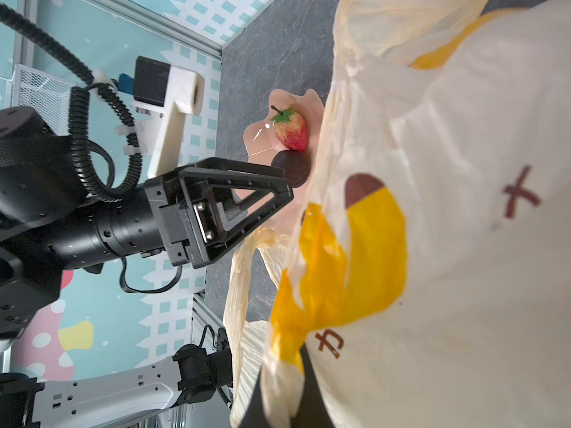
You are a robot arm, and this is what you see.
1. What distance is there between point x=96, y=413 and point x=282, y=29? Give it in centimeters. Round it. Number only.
68
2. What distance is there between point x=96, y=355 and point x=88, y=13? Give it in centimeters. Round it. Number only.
80
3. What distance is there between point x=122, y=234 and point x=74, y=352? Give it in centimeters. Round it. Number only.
66
